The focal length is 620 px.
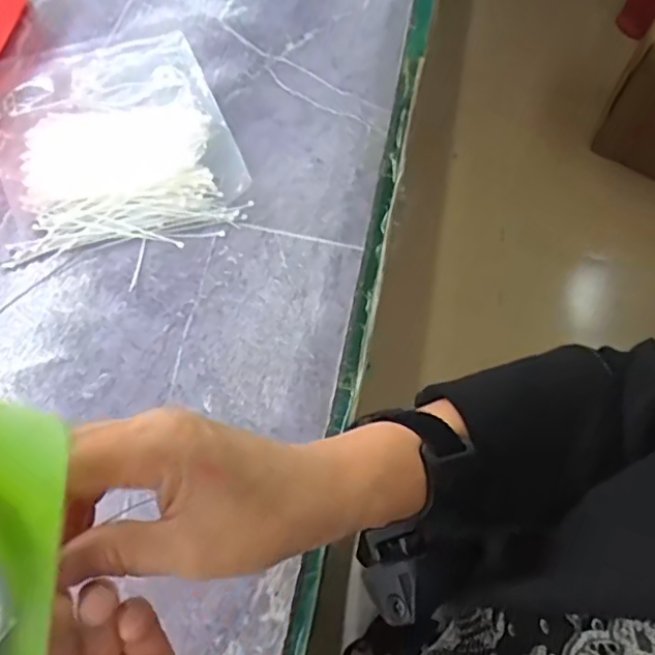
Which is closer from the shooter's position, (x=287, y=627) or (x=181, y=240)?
(x=287, y=627)

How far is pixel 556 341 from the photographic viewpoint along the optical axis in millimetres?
2120

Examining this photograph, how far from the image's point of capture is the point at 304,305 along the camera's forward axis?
47.9 cm

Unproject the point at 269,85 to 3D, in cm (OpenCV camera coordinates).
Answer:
(-5.7, -23.6, 60.1)

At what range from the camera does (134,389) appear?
0.434m

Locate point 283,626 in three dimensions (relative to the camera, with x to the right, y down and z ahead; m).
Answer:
(-0.027, 0.179, 0.372)

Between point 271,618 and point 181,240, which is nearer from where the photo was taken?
point 271,618

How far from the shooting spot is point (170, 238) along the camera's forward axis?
1.610 feet

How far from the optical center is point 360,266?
501 millimetres

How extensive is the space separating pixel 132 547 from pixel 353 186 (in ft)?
1.249

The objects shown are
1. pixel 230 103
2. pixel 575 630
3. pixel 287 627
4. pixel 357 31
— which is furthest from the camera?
pixel 357 31

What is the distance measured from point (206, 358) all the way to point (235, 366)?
0.88 inches

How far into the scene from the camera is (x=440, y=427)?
1.014 feet

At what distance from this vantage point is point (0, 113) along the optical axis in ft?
1.736

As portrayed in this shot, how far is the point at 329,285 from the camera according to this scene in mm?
492

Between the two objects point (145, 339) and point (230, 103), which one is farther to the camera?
point (230, 103)

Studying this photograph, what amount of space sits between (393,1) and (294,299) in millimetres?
405

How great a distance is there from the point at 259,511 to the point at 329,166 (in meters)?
0.378

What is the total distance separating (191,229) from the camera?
0.498 metres

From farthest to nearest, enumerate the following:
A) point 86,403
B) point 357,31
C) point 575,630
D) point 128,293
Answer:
point 357,31
point 128,293
point 86,403
point 575,630

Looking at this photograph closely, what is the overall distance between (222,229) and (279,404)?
0.159m

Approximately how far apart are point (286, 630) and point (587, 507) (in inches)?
7.61

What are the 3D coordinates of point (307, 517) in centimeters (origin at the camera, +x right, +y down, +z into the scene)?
(-0.8, 7.6, 24.6)
